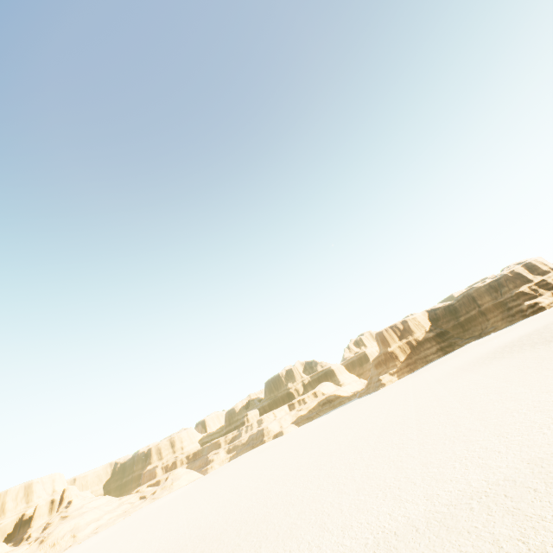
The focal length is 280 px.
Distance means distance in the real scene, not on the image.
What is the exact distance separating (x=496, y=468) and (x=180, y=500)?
60.7 meters

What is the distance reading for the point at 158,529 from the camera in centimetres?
3297

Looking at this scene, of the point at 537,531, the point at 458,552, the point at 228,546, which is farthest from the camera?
the point at 228,546

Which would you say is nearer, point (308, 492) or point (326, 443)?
point (308, 492)

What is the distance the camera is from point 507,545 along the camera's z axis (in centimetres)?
668

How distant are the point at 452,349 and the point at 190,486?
7971cm

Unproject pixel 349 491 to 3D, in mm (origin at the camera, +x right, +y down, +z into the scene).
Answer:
(3996, 11752, 15133)

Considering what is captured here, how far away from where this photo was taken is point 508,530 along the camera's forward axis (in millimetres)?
7137

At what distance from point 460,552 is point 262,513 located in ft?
52.0

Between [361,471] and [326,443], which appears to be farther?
[326,443]

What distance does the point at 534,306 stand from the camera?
67000 mm

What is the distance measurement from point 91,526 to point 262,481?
6965 centimetres

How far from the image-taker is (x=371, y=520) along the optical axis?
1096cm

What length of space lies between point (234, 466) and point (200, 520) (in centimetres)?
4862

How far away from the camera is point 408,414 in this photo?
27.7 meters

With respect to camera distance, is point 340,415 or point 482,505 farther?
point 340,415

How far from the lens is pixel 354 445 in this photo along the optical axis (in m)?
25.7

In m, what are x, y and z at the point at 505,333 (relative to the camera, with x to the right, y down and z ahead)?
(51.38, 12.72, 62.16)

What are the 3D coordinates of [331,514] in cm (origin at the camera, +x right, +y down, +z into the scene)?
(264, 1147, 1333)

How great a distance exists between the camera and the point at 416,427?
69.8 feet

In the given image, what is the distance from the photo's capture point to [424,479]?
39.8ft

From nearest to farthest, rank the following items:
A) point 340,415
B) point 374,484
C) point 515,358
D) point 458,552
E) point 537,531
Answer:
1. point 537,531
2. point 458,552
3. point 374,484
4. point 515,358
5. point 340,415

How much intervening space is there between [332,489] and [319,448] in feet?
60.2
